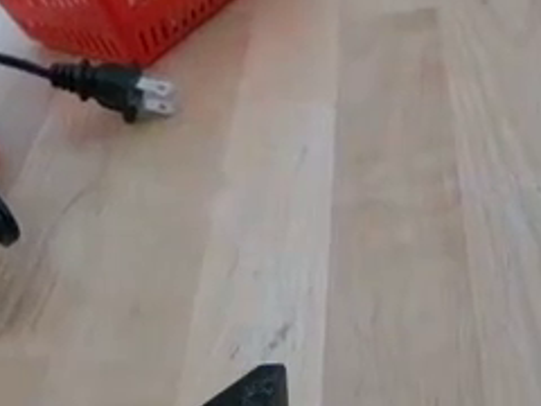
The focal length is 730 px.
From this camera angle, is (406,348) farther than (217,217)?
No

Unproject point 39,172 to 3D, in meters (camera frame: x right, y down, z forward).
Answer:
(-0.102, -0.013, 0.341)

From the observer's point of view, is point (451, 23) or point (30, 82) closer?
point (451, 23)

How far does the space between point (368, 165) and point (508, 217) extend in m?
0.063

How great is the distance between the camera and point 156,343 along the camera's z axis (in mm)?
250

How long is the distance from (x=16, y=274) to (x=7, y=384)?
54 mm

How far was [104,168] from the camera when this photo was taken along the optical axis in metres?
0.331

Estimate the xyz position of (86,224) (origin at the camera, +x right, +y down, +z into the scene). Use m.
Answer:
(-0.073, 0.009, 0.306)

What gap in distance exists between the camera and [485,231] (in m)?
0.251

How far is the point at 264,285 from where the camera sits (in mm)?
258

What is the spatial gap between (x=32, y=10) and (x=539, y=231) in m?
0.286

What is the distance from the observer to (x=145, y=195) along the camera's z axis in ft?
1.020

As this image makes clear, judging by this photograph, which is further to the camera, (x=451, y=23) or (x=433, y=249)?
(x=451, y=23)

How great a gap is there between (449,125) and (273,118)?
7.8 cm

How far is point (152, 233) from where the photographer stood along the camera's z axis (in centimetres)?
29.2

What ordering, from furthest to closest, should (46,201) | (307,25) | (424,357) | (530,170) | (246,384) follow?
(307,25) → (46,201) → (530,170) → (424,357) → (246,384)

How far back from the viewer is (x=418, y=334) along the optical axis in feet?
0.742

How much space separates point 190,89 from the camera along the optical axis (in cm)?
36.3

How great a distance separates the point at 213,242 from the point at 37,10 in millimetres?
190

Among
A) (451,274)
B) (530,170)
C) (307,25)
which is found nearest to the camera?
(451,274)

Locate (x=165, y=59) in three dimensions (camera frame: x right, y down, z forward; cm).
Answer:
(-5.2, -7.3, 39.0)

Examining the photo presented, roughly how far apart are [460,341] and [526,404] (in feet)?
0.096

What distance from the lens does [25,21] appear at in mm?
415
